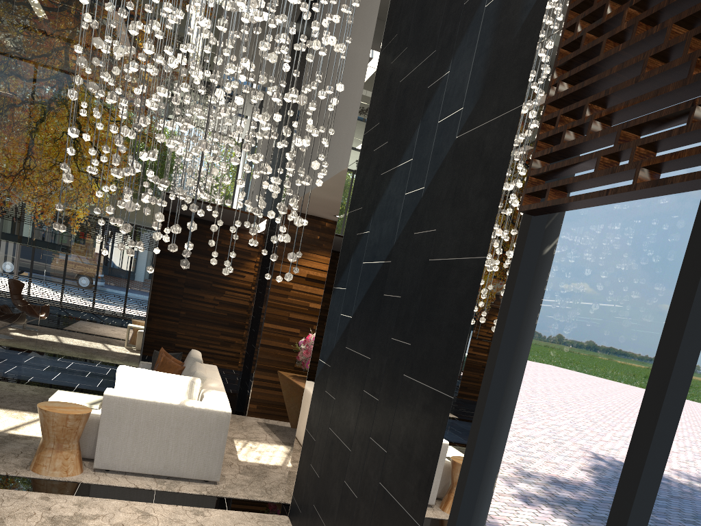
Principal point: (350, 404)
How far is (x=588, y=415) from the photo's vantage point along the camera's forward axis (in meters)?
1.58

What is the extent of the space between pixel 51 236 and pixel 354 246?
16.8ft

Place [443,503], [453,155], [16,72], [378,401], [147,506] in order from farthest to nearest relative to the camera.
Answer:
[16,72] → [147,506] → [378,401] → [453,155] → [443,503]

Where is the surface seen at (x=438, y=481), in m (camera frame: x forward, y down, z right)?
(2.36, 0.31, 0.35)

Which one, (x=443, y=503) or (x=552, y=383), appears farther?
(x=443, y=503)

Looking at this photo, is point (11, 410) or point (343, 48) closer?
point (343, 48)

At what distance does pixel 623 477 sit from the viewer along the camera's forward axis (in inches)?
53.4

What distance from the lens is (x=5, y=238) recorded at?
727cm

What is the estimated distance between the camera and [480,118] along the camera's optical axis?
2.50 meters

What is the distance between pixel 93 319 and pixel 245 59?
6724mm

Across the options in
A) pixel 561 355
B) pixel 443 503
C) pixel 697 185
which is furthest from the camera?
pixel 443 503

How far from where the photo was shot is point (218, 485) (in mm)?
5132

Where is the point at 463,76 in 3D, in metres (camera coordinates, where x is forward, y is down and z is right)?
(2.73, -1.52, 0.52)

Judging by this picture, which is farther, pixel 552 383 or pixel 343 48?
pixel 343 48

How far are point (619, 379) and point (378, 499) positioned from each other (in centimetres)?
164

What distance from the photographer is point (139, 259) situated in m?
8.57

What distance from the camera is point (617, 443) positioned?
1467mm

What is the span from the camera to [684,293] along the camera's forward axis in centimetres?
127

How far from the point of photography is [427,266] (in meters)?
2.80

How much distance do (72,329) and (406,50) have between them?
6656mm

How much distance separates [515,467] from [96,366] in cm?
811

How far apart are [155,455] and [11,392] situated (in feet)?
9.67

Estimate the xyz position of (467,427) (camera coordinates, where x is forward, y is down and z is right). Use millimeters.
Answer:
(2208, 83, 437)
